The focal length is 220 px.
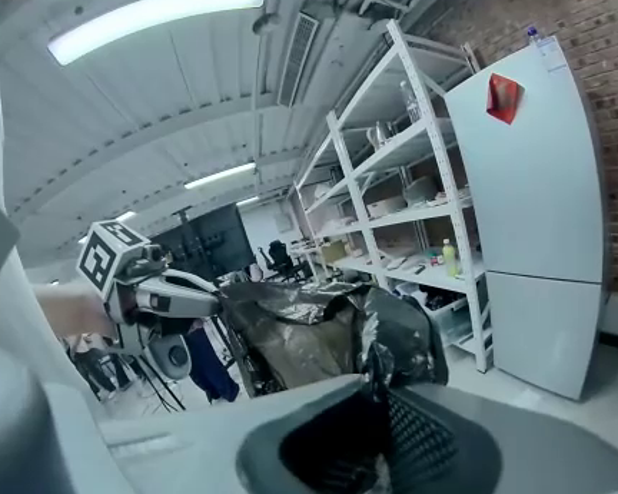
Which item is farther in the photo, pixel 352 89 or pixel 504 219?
pixel 352 89

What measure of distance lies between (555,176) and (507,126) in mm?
259

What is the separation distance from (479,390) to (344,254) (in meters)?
2.447

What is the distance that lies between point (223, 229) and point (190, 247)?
0.415 metres

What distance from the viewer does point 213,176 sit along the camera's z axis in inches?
148.61

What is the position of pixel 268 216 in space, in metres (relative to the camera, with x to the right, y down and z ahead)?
(-1.112, -0.814, 6.074)

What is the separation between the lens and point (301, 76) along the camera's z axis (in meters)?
1.984

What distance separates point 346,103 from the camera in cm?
251.6

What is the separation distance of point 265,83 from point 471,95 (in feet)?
8.155

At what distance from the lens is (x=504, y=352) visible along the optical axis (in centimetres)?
76.0

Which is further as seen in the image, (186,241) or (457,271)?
(186,241)

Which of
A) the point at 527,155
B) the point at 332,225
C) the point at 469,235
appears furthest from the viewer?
the point at 332,225

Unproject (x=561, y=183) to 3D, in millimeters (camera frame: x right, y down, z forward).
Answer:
(793, -246, 394)

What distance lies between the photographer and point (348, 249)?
3.016 meters

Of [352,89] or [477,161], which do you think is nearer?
[477,161]

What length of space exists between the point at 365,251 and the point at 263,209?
3.959 metres

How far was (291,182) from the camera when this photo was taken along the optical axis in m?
5.868

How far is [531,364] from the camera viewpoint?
59.8 centimetres

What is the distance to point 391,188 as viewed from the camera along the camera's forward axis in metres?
2.253

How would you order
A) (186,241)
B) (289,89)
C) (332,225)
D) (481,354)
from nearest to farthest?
1. (481,354)
2. (289,89)
3. (186,241)
4. (332,225)

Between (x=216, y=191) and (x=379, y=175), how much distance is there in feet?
15.283

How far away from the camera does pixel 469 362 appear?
40.20 inches

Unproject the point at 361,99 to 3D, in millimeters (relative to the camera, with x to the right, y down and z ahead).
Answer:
(292, -990, 1291)
